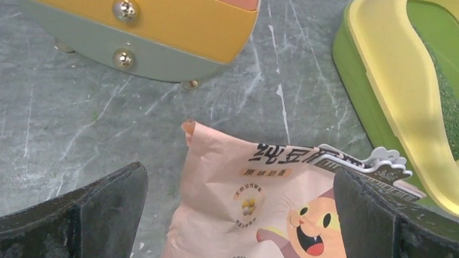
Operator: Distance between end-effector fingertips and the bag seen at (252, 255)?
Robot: 17.7 cm.
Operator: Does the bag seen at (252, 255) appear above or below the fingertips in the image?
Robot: Below.
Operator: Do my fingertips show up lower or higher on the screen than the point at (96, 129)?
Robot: Lower.
